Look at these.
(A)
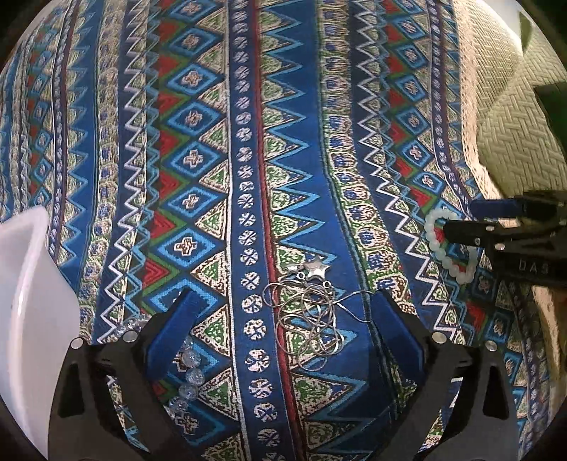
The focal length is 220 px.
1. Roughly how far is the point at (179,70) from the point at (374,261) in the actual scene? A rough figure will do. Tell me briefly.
Straight line: 0.21 metres.
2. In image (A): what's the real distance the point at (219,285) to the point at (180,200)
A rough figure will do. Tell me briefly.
Estimated: 0.08 metres.
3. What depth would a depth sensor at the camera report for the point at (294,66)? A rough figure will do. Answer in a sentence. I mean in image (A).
The point at (294,66) sits about 0.14 metres away.
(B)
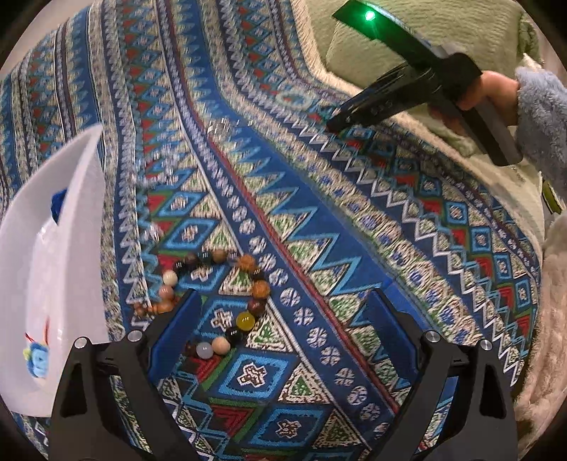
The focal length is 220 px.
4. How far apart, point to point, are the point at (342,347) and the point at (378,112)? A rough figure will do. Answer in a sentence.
The distance is about 0.17 metres.
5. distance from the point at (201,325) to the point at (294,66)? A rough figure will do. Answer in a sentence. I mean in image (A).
My estimate is 0.20 metres.
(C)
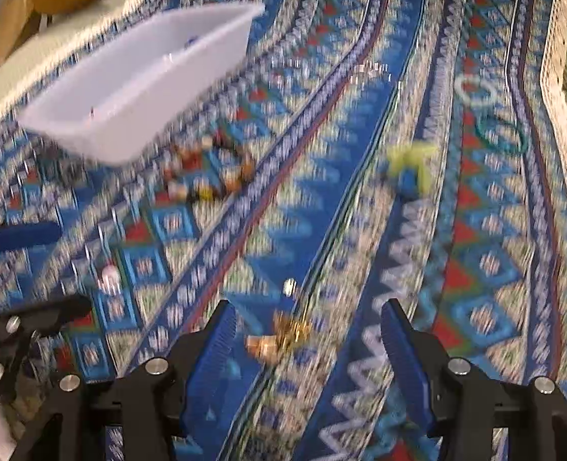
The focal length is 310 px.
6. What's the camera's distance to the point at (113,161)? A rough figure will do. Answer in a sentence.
Its depth is about 0.25 metres.
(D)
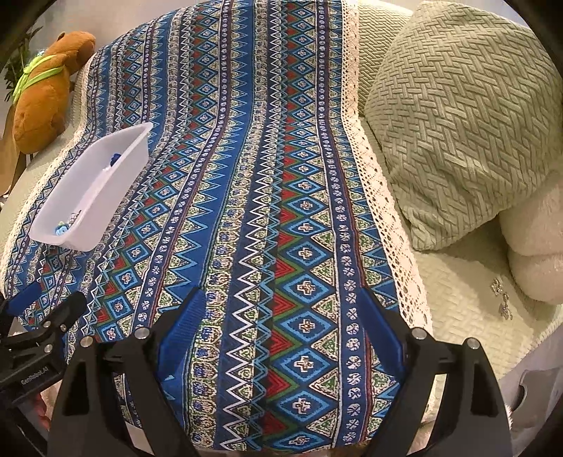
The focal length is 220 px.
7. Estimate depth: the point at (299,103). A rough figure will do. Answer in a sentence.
Its depth is about 0.40 metres.
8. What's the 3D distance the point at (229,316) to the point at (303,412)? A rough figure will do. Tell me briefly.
About 0.11 metres.
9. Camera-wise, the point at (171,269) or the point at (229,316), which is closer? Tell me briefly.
Going with the point at (229,316).
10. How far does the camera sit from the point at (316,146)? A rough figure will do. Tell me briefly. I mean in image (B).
Estimated at 0.21 metres.
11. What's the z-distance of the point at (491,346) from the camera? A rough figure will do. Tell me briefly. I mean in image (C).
0.13 metres.
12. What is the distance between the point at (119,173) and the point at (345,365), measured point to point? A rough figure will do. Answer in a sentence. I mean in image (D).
It comes to 0.38 metres.
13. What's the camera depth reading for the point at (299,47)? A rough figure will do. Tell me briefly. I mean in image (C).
Somewhere near 0.36 metres.
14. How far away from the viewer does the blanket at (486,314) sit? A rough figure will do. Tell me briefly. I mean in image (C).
About 0.14 metres from the camera.
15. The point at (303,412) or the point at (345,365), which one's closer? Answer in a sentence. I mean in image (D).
The point at (303,412) is the nearer one.
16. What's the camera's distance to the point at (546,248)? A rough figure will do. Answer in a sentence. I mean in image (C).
The camera is 0.16 metres from the point at (546,248).
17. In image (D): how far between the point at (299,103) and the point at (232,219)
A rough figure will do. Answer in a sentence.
My estimate is 0.31 metres.
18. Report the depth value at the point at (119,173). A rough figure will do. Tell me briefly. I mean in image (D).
0.26 metres.
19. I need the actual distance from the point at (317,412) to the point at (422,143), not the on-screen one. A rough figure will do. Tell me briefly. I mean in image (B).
roughly 0.30 metres
